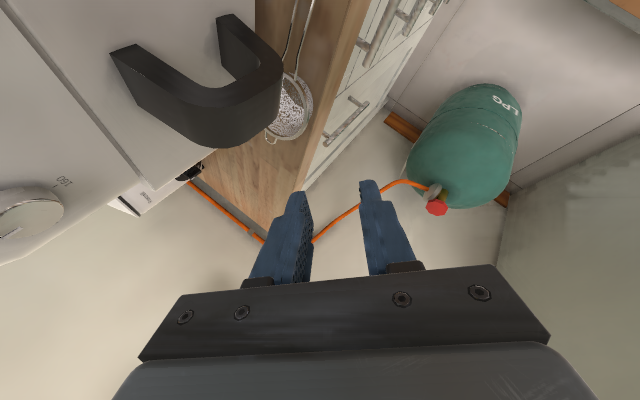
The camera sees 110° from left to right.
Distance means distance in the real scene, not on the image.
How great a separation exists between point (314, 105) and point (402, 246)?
213mm

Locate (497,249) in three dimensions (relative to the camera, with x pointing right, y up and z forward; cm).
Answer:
(74.3, -20.7, 94.6)

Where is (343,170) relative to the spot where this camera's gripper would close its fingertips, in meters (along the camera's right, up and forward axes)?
(0.086, 0.124, 0.774)

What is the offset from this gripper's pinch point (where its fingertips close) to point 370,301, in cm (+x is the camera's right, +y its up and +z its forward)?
(0.3, -2.3, -9.6)

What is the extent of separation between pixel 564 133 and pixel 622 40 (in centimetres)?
29.6

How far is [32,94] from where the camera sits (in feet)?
0.36

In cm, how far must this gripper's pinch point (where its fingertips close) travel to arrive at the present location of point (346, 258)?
64.2

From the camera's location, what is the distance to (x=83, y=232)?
60.6 centimetres

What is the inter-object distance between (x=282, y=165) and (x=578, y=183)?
109.7 centimetres

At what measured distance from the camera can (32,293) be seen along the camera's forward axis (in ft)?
1.73

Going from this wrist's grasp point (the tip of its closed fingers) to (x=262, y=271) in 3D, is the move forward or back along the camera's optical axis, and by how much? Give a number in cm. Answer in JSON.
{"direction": "back", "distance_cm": 6.4}

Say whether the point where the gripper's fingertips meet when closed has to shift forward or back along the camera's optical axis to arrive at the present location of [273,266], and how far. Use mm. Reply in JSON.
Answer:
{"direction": "back", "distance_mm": 63}

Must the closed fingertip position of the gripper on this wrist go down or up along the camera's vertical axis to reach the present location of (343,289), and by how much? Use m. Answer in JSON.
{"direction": "down", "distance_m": 0.022}

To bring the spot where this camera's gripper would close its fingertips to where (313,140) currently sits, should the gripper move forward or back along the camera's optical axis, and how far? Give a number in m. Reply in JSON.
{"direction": "forward", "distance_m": 0.164}

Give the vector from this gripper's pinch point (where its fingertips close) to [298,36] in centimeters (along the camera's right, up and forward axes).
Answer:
(-3.0, 15.5, 5.7)

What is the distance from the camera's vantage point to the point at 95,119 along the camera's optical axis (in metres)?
0.15

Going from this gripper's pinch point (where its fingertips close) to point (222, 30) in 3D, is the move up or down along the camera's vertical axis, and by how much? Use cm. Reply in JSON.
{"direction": "up", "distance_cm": 12.7}

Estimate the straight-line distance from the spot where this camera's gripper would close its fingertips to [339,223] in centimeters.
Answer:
66.7

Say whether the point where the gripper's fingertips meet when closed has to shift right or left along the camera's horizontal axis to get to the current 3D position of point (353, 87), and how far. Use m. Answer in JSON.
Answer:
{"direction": "right", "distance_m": 0.059}

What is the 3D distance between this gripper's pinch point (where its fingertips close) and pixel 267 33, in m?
0.20
